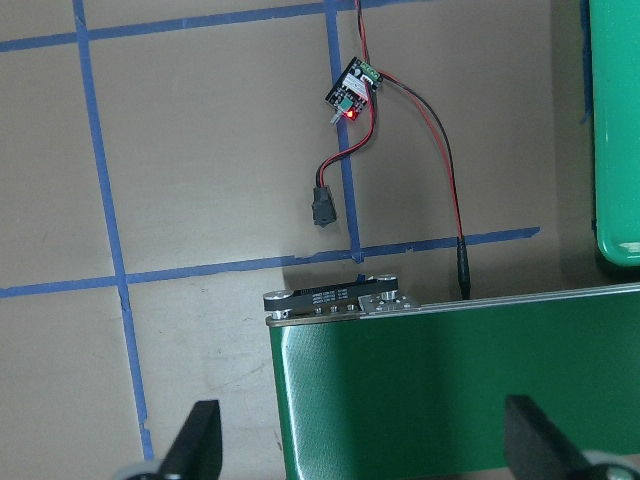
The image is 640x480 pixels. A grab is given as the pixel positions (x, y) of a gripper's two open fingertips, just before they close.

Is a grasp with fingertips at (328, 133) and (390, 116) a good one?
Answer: No

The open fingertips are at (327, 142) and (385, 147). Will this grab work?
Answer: No

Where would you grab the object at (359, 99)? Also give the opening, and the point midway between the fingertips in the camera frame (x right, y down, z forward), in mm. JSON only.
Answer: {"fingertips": [[328, 137], [381, 62]], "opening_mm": 87, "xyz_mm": [31, -137, 448]}

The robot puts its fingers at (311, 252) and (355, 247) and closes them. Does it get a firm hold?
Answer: No

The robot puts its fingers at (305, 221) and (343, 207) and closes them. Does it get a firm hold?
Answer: Yes

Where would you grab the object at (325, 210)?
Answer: [[301, 209], [345, 202]]

